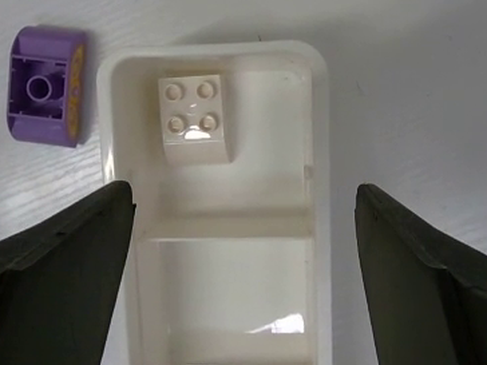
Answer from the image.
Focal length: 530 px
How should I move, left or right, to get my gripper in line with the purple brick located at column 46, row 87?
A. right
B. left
B. left
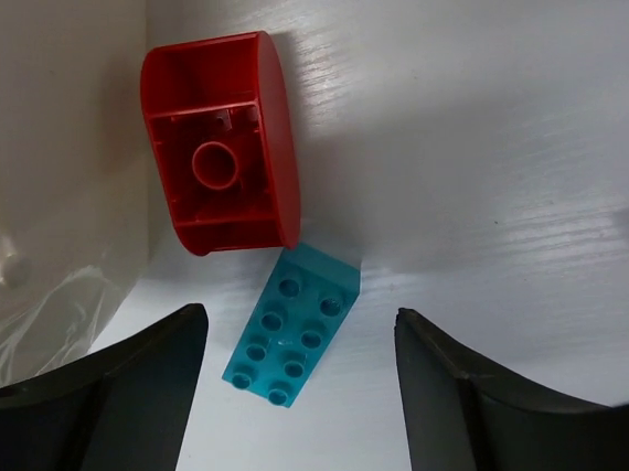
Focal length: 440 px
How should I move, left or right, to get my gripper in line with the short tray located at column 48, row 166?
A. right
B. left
B. left
